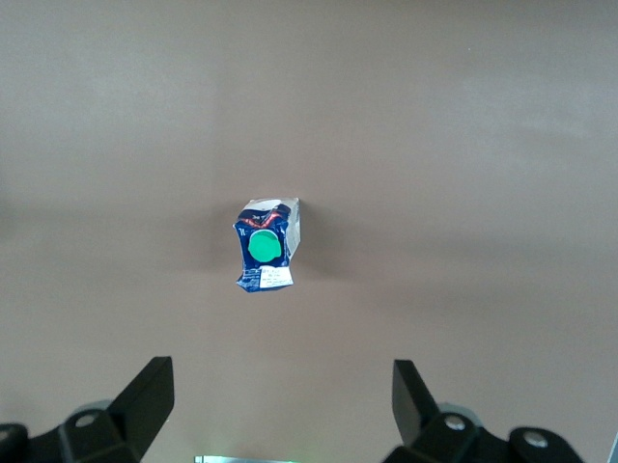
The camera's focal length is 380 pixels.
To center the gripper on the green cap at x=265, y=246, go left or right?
left
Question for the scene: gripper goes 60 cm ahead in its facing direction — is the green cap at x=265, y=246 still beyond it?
No
